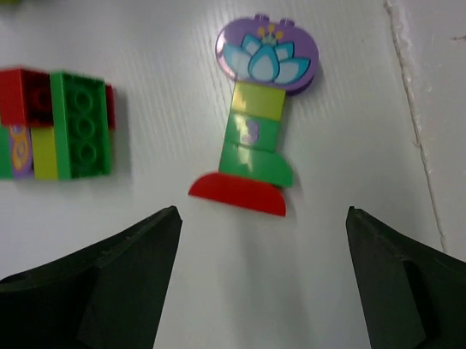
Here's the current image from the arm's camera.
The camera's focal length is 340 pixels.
[request] What horizontal direction, left or right, takes the yellow brick at (x=255, y=100) to the purple brick at (x=20, y=134) in this picture?
[reply] left
[request] Determine whether the lime-green brick at (x=79, y=98) must be displaced right or left in the image frame to align with the gripper.
[reply] right
